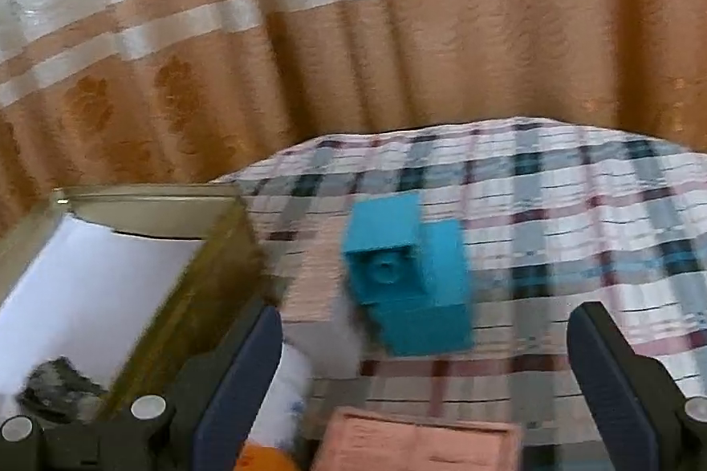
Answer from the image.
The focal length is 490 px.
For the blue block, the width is three centimetres.
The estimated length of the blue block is five centimetres.
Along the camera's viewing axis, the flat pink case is fifteen centimetres out.
